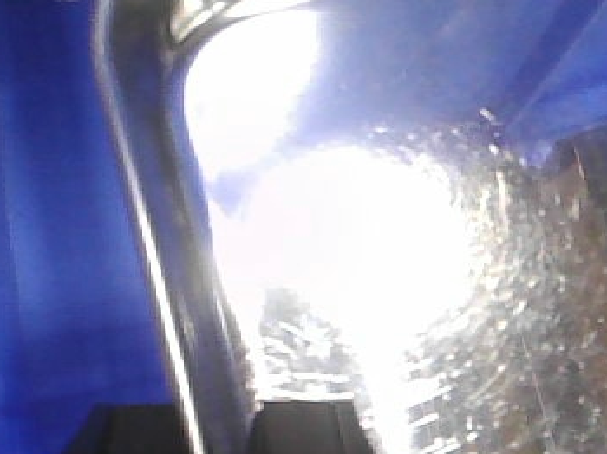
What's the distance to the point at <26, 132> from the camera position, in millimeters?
About 703 mm.
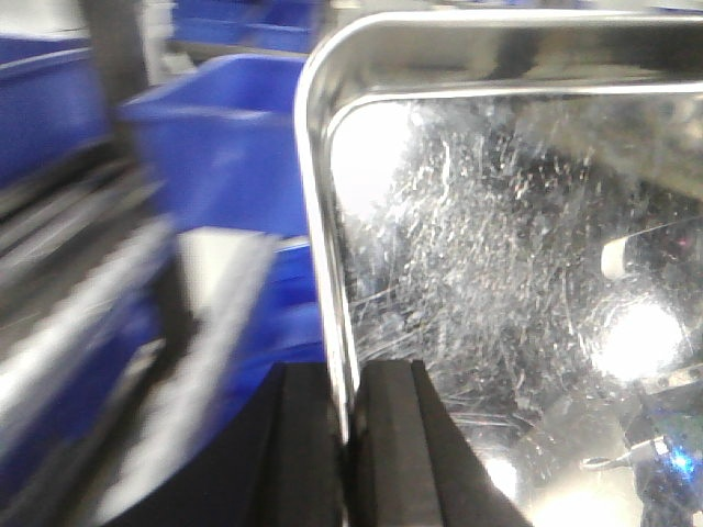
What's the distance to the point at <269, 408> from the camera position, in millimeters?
About 96 mm.
